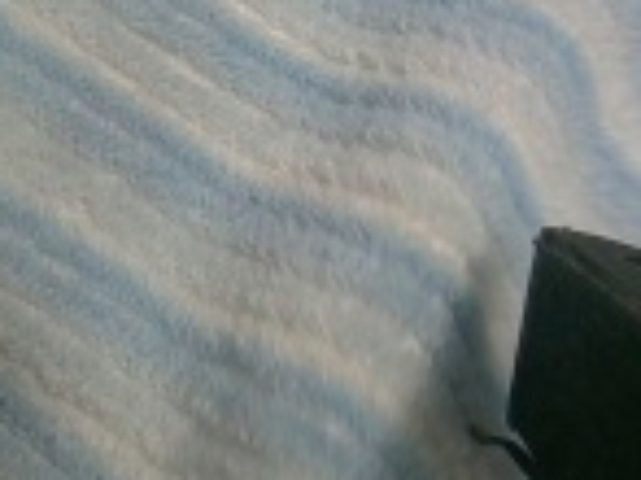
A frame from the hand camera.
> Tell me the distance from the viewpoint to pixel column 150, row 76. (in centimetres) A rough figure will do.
14 centimetres
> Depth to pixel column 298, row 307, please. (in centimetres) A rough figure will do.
13 centimetres
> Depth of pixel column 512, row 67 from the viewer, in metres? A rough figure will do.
0.16 metres
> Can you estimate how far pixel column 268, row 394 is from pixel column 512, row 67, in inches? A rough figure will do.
3 inches
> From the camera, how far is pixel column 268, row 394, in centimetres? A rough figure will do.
13 centimetres
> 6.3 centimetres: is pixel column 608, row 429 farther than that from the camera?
yes
